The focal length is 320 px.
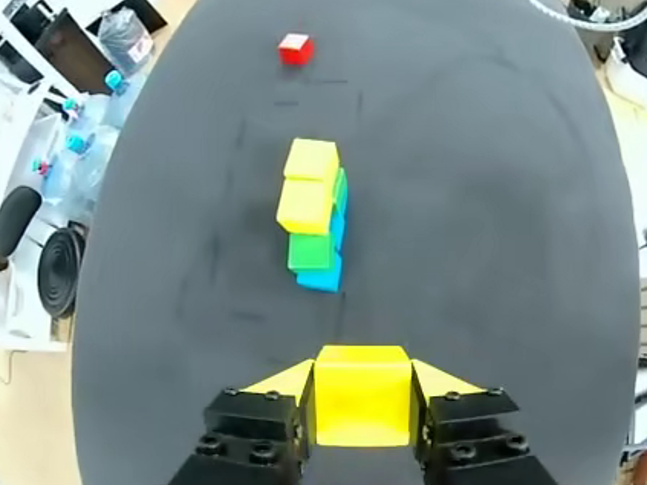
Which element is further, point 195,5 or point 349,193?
point 195,5

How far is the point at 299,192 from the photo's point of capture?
215 millimetres

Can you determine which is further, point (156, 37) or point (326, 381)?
point (156, 37)

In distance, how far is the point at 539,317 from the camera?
24.3cm

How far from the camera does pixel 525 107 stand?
299mm

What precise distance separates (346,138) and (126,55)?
6.026 ft

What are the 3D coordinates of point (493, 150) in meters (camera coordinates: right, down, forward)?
(0.174, -0.097, 0.292)

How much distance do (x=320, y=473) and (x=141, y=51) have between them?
2063 millimetres

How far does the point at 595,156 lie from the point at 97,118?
1419 mm

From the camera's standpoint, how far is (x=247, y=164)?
332 mm

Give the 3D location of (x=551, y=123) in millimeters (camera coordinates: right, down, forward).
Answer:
(262, -142, 288)

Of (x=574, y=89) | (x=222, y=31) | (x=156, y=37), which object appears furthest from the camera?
(x=156, y=37)

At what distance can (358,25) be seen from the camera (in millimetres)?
369

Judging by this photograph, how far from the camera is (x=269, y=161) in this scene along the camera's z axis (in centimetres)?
32.8

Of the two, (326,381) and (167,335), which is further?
(167,335)

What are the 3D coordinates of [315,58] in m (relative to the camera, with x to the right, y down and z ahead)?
(-0.015, -0.231, 0.360)

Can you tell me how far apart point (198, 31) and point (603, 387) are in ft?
2.434

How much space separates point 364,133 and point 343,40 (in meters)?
0.160

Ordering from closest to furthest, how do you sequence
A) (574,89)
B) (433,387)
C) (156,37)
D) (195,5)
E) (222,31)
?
(433,387), (574,89), (222,31), (195,5), (156,37)

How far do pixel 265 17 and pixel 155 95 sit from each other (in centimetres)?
20.4

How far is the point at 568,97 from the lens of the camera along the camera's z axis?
29.3 centimetres

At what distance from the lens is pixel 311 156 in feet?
0.720

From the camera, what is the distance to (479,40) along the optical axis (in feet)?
1.096
